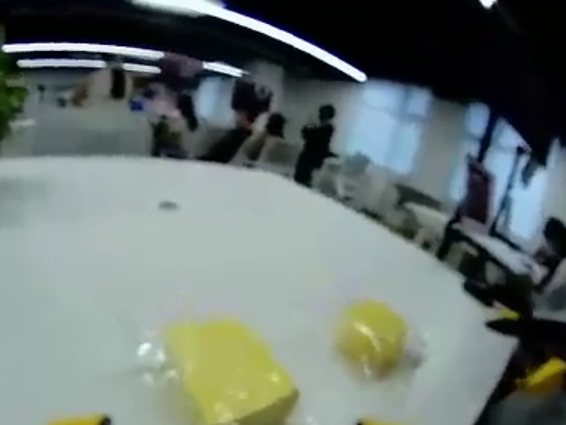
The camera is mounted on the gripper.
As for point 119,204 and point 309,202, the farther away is point 309,202.
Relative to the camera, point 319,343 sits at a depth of 30.3 cm.
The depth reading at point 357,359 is 28.7 cm.
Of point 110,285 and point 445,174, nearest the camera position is point 110,285.
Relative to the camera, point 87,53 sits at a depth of 424.8 cm.
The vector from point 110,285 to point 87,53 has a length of 588.0 cm.
